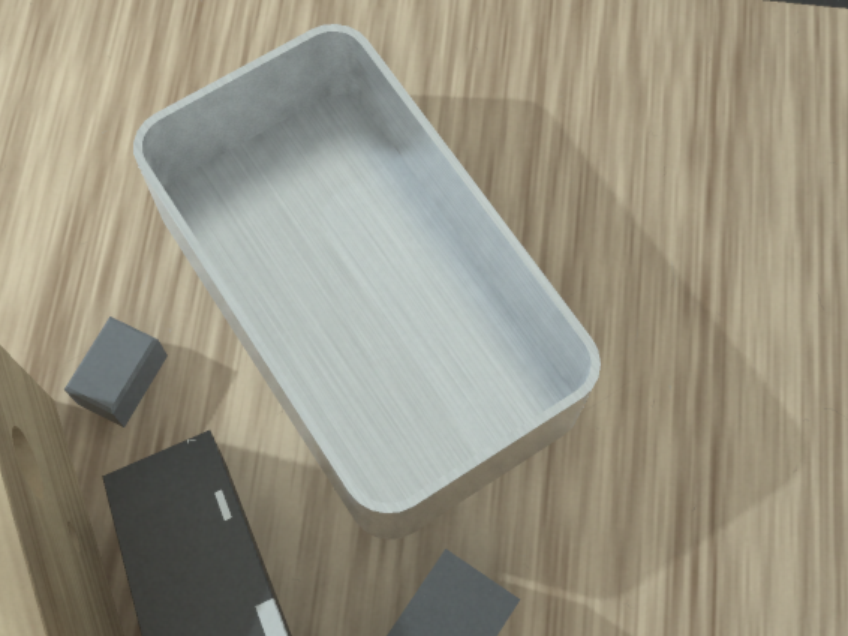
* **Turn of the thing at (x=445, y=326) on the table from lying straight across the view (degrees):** 57 deg
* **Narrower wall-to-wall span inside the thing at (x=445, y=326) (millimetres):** 102mm
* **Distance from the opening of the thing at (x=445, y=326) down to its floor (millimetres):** 48mm
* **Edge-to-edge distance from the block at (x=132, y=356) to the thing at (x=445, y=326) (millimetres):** 29mm
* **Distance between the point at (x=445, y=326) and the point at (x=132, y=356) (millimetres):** 130mm
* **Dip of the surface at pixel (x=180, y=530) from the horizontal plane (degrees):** 31 deg
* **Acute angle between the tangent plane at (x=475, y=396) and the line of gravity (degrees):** 90 deg
